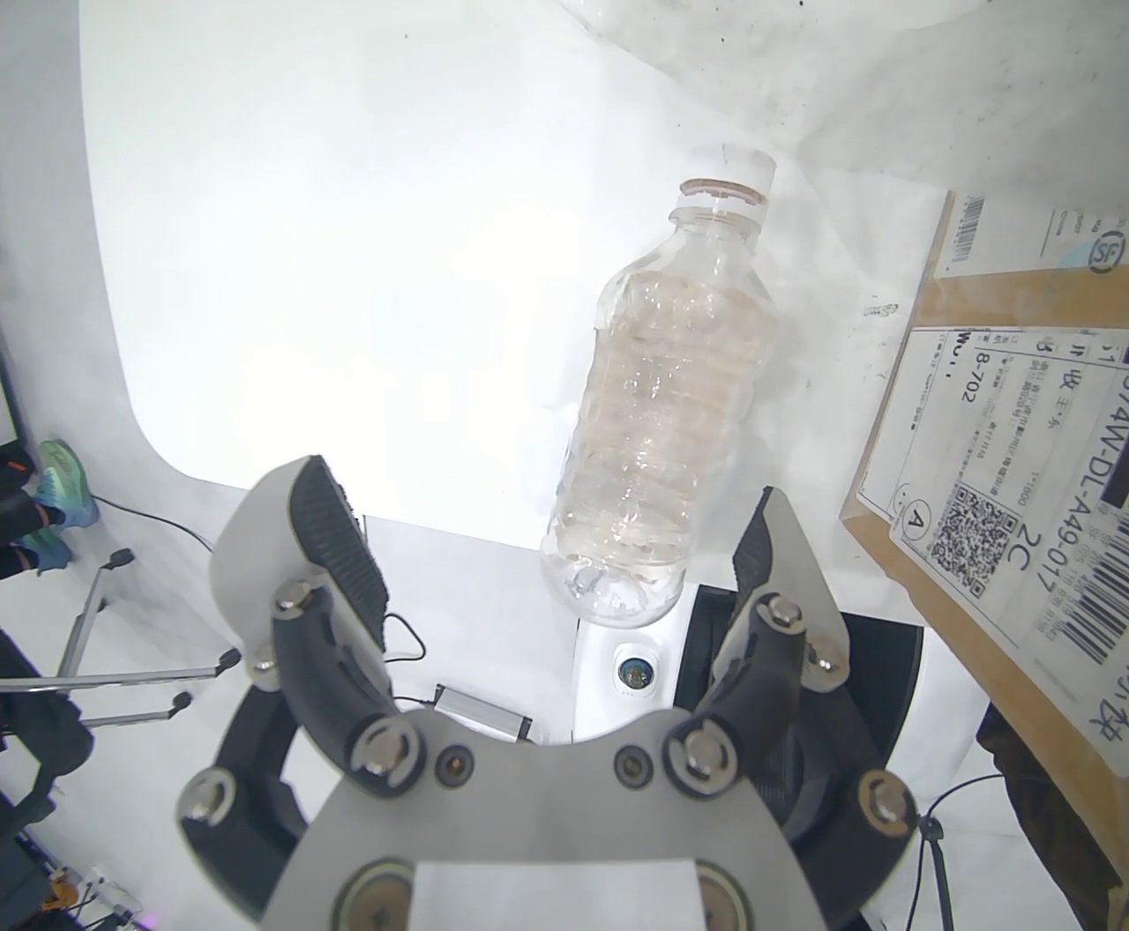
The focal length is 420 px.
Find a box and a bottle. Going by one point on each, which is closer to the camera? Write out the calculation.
Box: pixel (990, 495), depth ≈ 11.5 cm
Bottle: pixel (688, 321), depth ≈ 13.8 cm
Comparison: 11.5 < 13.8
Closer: box
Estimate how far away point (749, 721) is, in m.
0.065
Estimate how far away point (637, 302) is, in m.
0.142
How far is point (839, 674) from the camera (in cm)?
8.1
